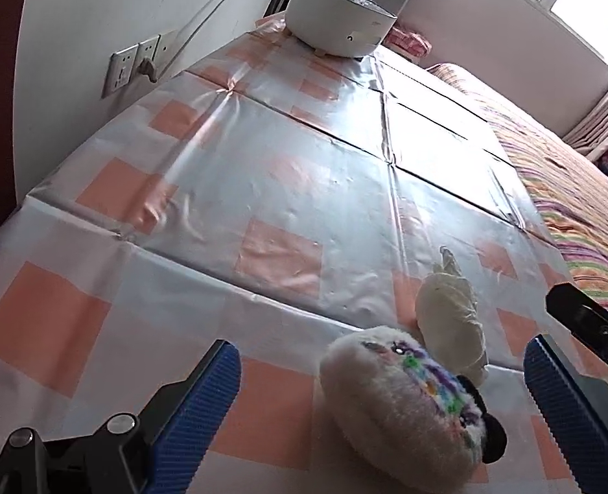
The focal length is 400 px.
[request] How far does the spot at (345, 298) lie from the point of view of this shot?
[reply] 0.261 metres
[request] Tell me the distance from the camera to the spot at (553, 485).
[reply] 0.197 metres
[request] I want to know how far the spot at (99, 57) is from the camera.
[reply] 0.541 metres
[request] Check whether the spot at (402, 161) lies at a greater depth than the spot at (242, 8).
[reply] no
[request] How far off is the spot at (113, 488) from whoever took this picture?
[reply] 0.058 metres
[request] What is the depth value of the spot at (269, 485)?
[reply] 0.156 metres
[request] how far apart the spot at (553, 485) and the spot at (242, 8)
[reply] 1.404 metres
